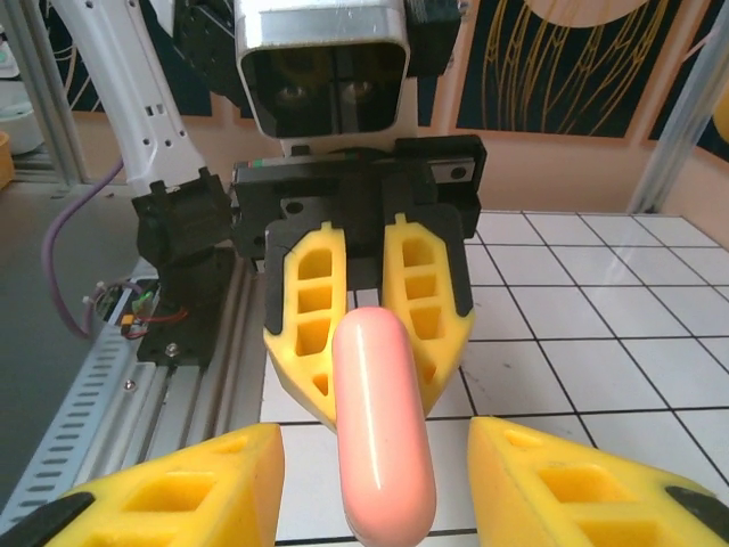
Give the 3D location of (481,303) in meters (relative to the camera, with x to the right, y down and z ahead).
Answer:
(0.144, 0.031, 0.554)

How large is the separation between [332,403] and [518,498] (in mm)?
74

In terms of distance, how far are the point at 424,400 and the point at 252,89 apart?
9.8cm

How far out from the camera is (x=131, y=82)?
37.2cm

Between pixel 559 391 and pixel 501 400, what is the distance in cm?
6.5

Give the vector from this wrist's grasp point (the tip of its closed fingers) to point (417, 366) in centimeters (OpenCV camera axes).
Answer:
(1.4, -0.8, 4.1)

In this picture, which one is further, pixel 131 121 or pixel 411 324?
pixel 131 121

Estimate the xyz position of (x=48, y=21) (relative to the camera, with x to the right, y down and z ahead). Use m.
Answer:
(-0.433, -0.352, 0.612)

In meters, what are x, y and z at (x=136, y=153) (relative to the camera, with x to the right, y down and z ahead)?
(-0.199, -0.109, 0.390)

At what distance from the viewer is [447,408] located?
16.64 inches

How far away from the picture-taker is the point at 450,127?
74.6 centimetres

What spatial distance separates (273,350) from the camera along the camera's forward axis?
0.136 metres

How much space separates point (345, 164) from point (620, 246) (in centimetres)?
66.7

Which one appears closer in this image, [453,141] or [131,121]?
[453,141]

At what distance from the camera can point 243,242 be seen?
0.182 meters

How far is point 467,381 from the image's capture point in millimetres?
452

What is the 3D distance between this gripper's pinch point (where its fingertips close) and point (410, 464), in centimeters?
0.8

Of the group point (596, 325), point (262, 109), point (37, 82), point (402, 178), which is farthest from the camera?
point (37, 82)

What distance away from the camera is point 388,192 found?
158 mm

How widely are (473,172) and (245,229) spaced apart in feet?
0.301

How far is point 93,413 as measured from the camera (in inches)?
15.33

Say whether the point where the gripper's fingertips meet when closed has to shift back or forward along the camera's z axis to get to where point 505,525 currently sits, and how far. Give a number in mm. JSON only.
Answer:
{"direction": "back", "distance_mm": 23}

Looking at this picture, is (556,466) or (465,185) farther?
(465,185)

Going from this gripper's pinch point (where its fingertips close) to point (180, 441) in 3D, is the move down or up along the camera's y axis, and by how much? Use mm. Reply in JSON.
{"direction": "down", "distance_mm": 103}

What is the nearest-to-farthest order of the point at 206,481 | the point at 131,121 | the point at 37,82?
the point at 206,481
the point at 131,121
the point at 37,82

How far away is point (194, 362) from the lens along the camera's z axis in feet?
1.450

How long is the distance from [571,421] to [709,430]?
0.134 m
